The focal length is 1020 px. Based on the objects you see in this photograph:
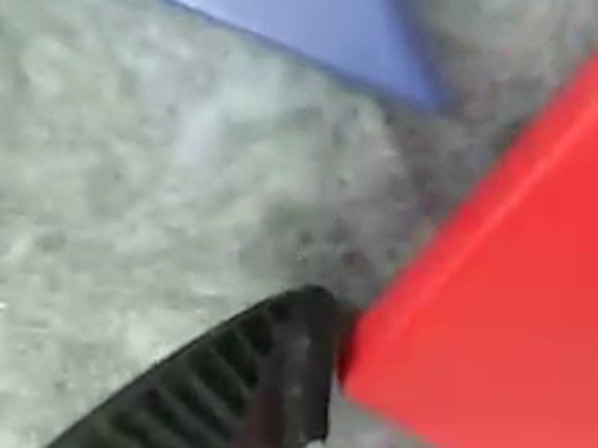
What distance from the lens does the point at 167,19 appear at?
0.102 m

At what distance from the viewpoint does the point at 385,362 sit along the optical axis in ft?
0.354

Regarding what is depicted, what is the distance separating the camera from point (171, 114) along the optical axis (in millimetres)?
107

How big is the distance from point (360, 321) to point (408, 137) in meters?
0.022

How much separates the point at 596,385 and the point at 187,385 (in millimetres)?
42

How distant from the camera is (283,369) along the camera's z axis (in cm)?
11.1

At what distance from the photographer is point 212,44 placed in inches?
4.01

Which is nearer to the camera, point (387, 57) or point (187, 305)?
point (387, 57)

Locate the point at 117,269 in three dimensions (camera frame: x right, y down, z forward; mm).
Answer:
(-20, 5, 117)

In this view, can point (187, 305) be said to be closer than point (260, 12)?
No

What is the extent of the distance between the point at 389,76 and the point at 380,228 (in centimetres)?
2.3

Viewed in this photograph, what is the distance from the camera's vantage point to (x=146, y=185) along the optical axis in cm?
11.1

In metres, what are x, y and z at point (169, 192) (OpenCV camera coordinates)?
(-0.014, -0.003, 0.111)

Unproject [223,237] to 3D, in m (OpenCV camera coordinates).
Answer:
(-0.008, 0.001, 0.113)

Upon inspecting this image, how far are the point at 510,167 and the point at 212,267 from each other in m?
0.035

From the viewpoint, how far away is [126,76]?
106 millimetres

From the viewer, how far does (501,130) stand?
0.341ft

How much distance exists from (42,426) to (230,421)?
37 millimetres

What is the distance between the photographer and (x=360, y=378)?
11.0 cm
